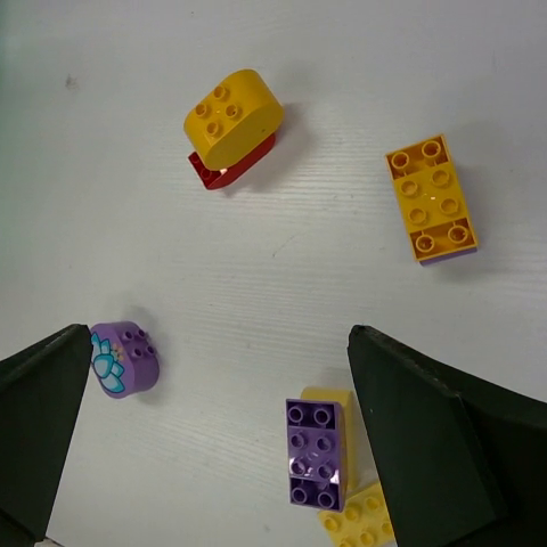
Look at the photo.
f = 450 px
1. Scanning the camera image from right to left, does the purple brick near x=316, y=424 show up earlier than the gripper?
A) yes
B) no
A
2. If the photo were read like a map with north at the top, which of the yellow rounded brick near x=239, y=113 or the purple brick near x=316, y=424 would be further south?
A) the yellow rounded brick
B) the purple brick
B
